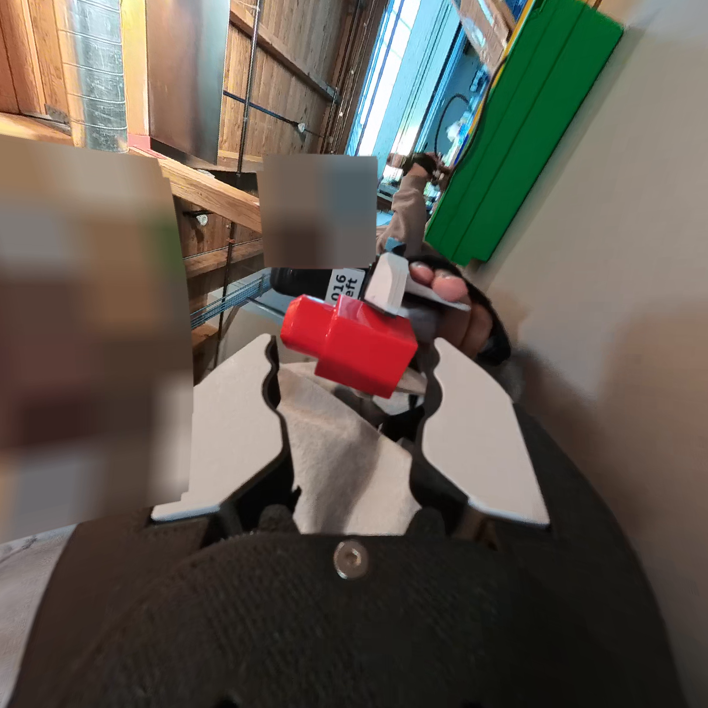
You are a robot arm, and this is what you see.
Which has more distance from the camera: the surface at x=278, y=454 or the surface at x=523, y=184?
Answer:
surface at x=523, y=184
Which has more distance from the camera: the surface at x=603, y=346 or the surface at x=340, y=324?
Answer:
surface at x=603, y=346
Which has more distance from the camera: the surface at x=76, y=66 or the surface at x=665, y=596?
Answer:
surface at x=76, y=66
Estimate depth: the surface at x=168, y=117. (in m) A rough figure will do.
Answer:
2.06
